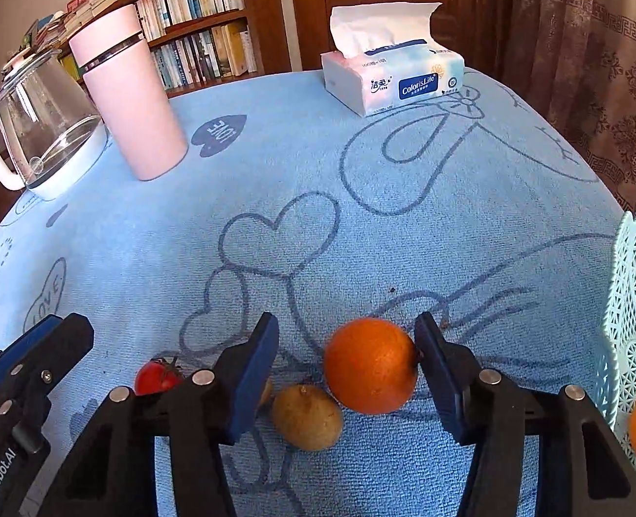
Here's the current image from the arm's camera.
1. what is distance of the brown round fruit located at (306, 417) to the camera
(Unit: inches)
3.9
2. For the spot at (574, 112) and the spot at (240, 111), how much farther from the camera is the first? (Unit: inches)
7.3
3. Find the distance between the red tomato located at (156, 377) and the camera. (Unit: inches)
4.5
